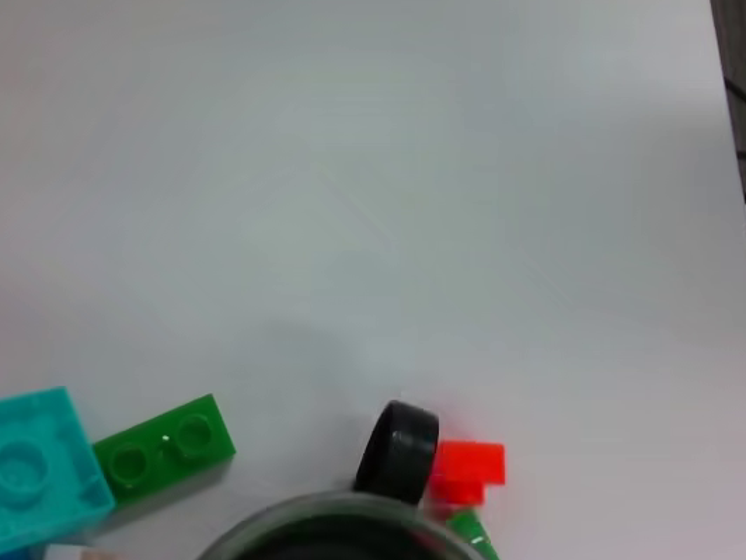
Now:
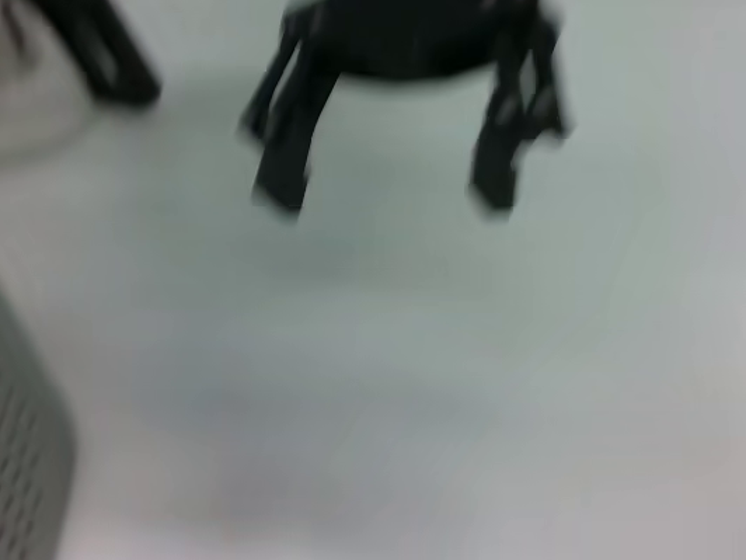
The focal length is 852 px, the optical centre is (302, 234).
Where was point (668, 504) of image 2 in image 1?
[455, 49]
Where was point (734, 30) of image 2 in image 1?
out of view
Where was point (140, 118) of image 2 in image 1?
out of view
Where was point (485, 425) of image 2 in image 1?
out of view
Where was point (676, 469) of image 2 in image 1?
[470, 9]
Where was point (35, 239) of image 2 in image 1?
out of view
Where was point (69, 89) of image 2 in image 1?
out of view
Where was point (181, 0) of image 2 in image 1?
out of view
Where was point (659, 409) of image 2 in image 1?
out of view
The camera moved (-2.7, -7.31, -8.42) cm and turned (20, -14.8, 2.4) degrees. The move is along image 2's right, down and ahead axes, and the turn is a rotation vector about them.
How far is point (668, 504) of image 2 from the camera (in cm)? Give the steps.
Match in image 1: (455, 49)
Lens distortion: small
With the camera's turn undone = (455, 49) rotated by (-20, 14.8, -2.4) degrees = (694, 337)
Disparity in y = 337 - 504 = -167 px
Pixels from centre = 337 - 234 = 103 px
Depth = (focal length * move down - pixels from centre * move ahead) / disparity = (852 * (-7.31) - 103 * (-8.42)) / (-167) = (-6228.12 - (-867.26)) / (-167) = -5360.86 / (-167) = 32.1 cm
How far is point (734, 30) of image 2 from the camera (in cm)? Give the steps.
Match in image 1: out of view, so can't triangulate
Estimated depth ≈ 51.8 cm
